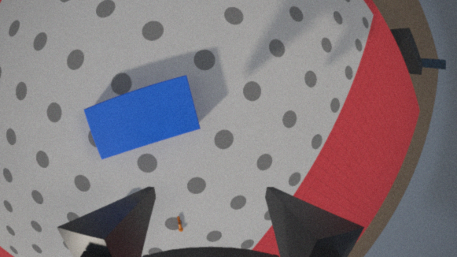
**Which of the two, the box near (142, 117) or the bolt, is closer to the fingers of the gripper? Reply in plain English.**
When the box and the bolt are compared by distance to the fingertips, the closer is the box.

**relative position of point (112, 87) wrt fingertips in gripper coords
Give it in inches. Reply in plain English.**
The three-part move needed to put the fingertips on point (112, 87) is 3.3 inches left, 2.5 inches up and 2.0 inches forward.

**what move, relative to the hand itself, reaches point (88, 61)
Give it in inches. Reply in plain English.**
From the current fingertip position, point (88, 61) is reached by moving 4.1 inches left, 3.6 inches up and 1.9 inches forward.

